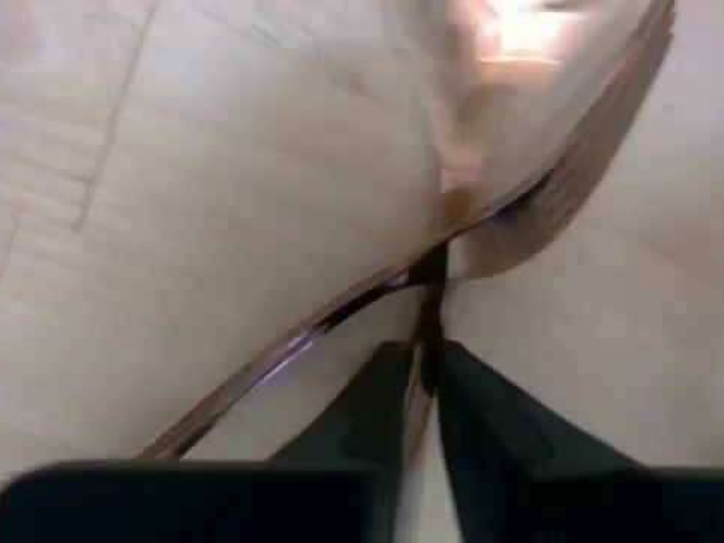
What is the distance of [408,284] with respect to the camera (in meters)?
0.094

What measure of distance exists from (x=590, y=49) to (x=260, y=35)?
5.7cm

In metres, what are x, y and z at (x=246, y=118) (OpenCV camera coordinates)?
(-0.019, -0.026, 0.083)

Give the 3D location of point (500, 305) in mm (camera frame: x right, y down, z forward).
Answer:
(28, 7, 98)

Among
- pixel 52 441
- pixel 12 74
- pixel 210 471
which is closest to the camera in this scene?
pixel 210 471

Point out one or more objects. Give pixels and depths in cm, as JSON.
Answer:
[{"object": "handle", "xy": [245, 374], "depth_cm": 9.8}]

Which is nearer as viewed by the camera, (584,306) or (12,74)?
(12,74)

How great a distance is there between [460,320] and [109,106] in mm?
73

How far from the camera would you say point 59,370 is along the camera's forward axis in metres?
0.096

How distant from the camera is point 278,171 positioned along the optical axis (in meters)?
0.086

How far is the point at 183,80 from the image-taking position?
0.080 m

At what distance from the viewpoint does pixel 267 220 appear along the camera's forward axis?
0.090 meters

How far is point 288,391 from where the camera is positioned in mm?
99

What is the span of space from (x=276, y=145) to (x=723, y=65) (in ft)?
0.285

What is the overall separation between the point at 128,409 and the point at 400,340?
5.7 centimetres

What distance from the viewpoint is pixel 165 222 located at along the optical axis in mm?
89

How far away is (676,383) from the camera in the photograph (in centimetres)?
11.4
